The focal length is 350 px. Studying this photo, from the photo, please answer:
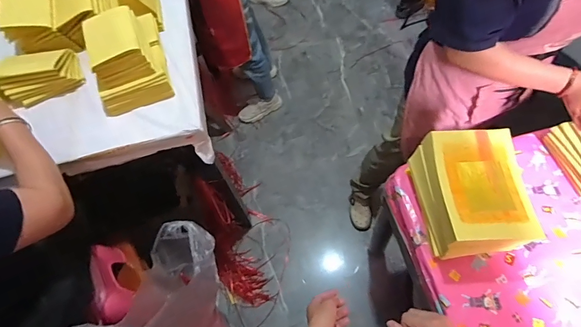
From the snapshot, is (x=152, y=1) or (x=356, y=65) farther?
(x=356, y=65)

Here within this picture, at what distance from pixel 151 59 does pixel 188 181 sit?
23.25 inches

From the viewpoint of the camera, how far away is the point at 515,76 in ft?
2.330

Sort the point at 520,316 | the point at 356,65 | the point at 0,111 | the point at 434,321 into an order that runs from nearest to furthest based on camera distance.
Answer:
1. the point at 434,321
2. the point at 520,316
3. the point at 0,111
4. the point at 356,65

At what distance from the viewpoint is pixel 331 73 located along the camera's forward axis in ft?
6.205

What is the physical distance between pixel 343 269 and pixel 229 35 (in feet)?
3.574

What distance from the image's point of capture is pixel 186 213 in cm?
133.9

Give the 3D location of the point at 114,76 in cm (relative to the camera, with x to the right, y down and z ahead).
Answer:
(-39.9, -19.8, 81.2)

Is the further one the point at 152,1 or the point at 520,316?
the point at 152,1

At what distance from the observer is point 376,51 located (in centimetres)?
190.6

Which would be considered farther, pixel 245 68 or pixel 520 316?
pixel 245 68

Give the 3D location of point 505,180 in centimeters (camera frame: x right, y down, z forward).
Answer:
(41.7, 3.3, 66.6)

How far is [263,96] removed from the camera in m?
1.731

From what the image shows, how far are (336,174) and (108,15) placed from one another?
1.113 metres

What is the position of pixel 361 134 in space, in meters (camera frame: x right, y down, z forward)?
(0.344, -0.140, 1.675)

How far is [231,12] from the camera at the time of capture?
127.3 centimetres

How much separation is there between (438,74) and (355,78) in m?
1.009

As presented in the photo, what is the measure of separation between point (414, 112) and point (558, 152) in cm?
35.4

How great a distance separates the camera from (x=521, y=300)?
2.258ft

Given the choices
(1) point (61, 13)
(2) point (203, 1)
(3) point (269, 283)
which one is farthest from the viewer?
(3) point (269, 283)

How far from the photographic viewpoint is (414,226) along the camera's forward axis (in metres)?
0.778

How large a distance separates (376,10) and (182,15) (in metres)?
1.435

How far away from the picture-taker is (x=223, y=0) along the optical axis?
1.230m
